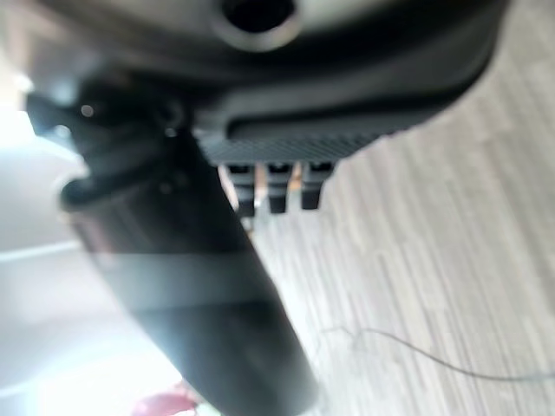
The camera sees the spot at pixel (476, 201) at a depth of 75.3 centimeters.
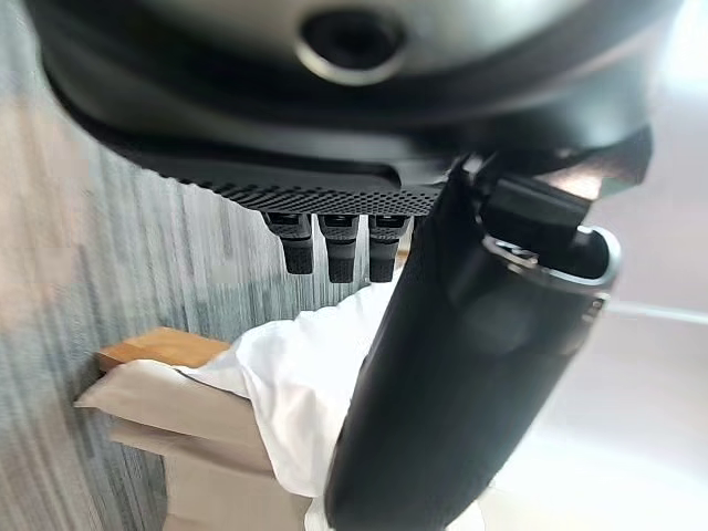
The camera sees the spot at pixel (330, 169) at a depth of 6.6 centimeters.
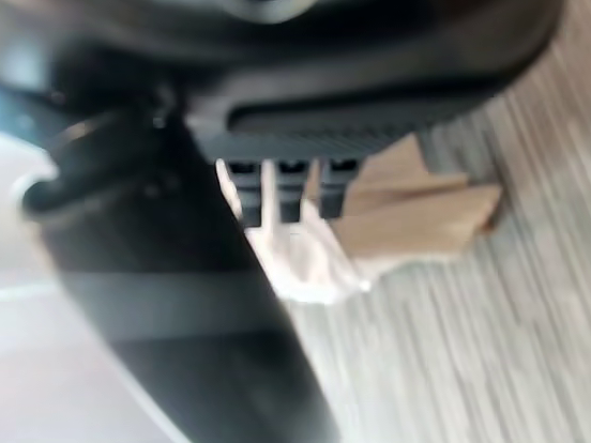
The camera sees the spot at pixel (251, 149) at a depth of 8.2 centimeters.
